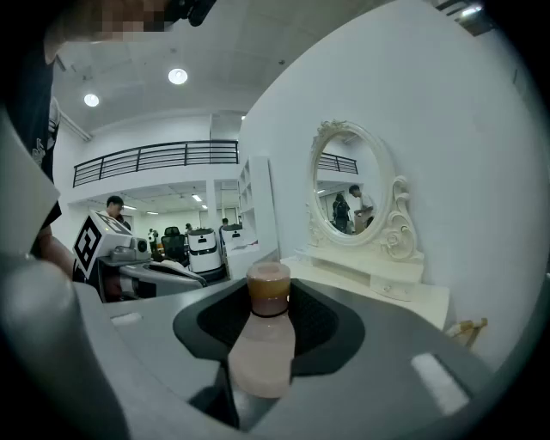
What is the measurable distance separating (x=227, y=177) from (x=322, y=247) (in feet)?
10.689

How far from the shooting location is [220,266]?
96.25 inches

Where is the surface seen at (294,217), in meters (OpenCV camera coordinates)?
(0.186, -0.003, 1.165)

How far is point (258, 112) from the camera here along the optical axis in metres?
1.827

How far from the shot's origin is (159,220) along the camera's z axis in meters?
4.216

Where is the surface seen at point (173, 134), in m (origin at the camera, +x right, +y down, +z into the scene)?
(-3.121, -2.601, 3.013)

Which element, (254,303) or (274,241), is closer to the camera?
(254,303)

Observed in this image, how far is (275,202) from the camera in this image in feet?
5.008

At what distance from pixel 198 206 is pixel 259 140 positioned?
400.9 centimetres

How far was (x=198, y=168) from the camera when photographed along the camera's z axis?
10.133 ft

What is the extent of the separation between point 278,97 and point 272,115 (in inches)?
9.21

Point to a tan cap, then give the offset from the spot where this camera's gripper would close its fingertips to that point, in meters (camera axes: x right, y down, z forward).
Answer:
(267, 289), offset (0.003, -0.008, -0.029)

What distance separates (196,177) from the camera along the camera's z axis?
3.048m

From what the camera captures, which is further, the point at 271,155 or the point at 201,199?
the point at 201,199

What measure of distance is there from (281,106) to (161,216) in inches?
223.07

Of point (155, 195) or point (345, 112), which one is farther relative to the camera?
point (155, 195)

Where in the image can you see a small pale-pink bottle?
[262,345]

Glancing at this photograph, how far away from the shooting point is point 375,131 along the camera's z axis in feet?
1.314

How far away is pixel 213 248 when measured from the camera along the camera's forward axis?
95.23 inches
